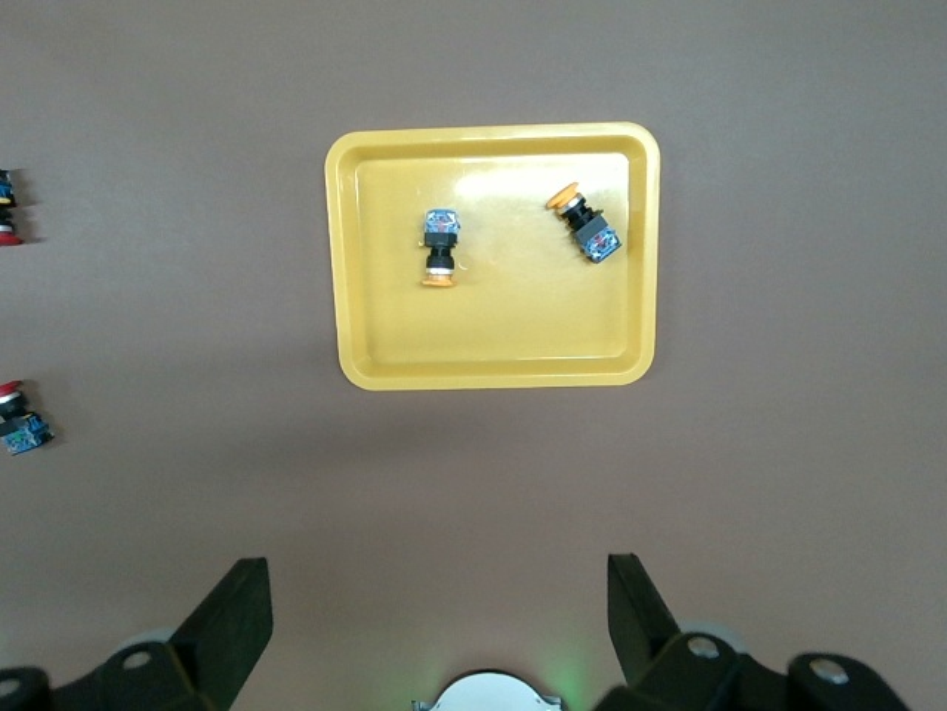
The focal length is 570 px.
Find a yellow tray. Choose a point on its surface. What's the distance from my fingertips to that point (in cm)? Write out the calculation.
Where the fingertips would meet: at (439, 566), depth ≈ 16.4 cm
Yellow tray: at (534, 317), depth ≈ 62.0 cm
Ahead = object depth - fingertip depth = 62.0 - 16.4 = 45.6 cm
Right of the fingertips ≈ 7.3 cm
Down from the fingertips ≈ -10.3 cm
Straight-line distance = √(ahead² + right² + down²) = √(45.6² + 7.3² + (-10.3)²) = 47.3 cm
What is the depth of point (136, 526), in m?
0.689
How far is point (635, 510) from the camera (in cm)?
65.8
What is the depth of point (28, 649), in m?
0.731
